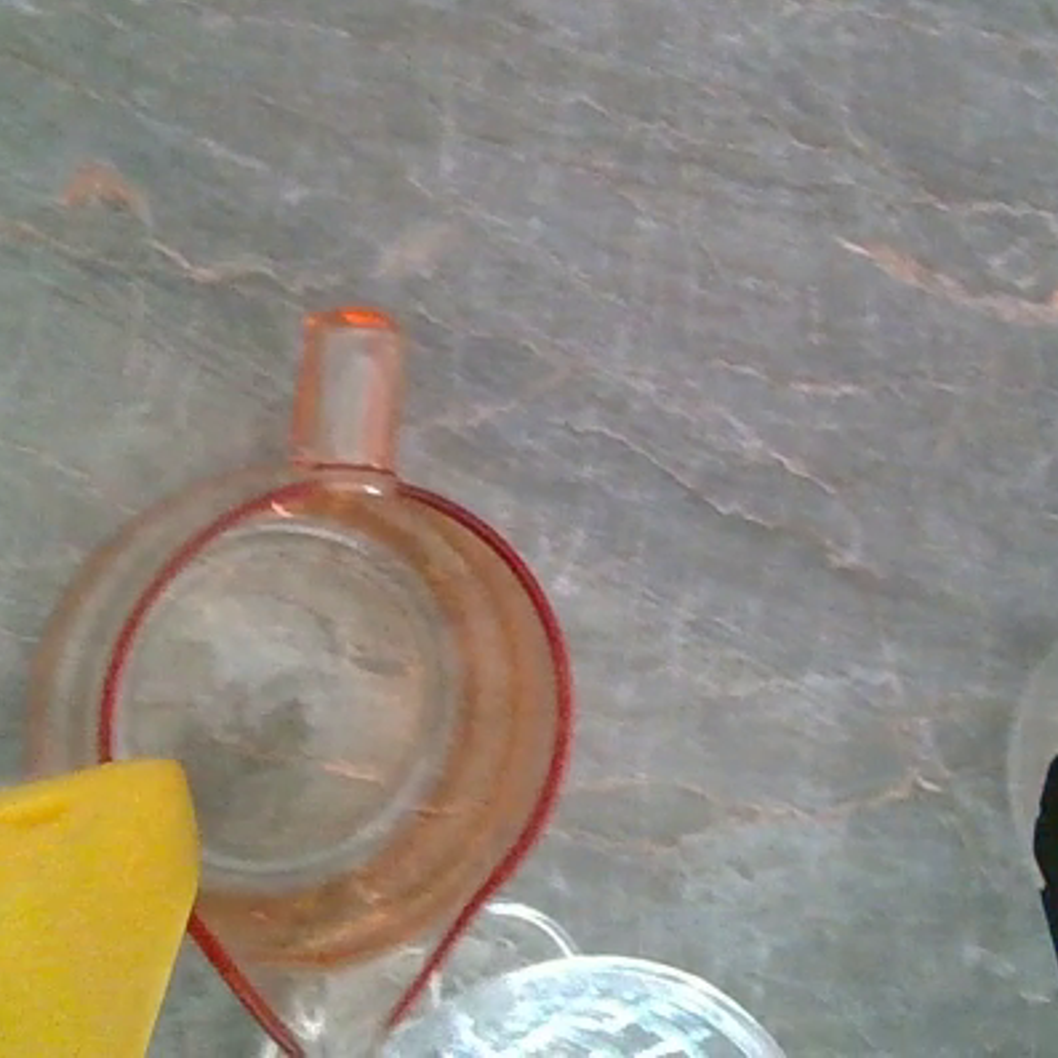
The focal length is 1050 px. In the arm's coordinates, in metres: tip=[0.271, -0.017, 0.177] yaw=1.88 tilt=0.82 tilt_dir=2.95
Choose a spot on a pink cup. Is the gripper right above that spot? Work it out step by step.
Pink cup: at (310, 712)
Spot straight below the gripper: (286, 732)
Gap right in the picture ≈ 0.005 m
Gap up in the picture ≈ 0.005 m
Picture right, in the arm's axes = (cos(yaw), sin(yaw)) = (cos(1.88), sin(1.88)) = (-0.304, 0.953)
Picture up, in the arm's axes = (-sin(yaw), cos(yaw)) = (-0.953, -0.304)
Move = gap right × picture right + gap up × picture up = 0.005 × (-0.304, 0.953) + 0.005 × (-0.953, -0.304) = (-0.006, 0.003) m
Target = tip + move = (0.271, -0.017) + (-0.006, 0.003) = (0.265, -0.014) m
Distance to move = √((-0.006)² + 0.003²) = 0.007 m
Lined up (within 0.02 m)? 0.007 < 0.02, so yes
